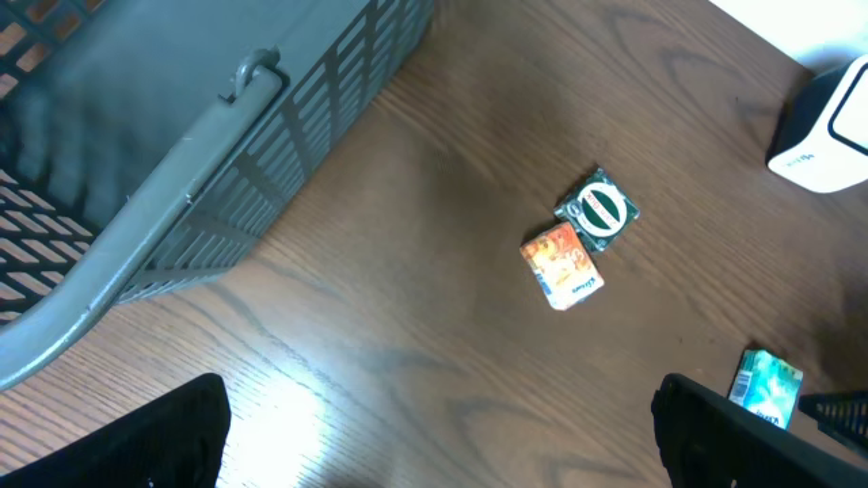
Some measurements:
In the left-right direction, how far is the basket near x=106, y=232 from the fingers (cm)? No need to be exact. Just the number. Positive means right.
-13

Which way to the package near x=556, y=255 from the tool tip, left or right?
right

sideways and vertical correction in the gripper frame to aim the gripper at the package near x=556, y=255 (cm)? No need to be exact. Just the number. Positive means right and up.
12, -13

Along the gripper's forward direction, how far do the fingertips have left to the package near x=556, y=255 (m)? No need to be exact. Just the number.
0.31

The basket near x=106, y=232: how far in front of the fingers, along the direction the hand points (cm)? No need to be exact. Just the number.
8

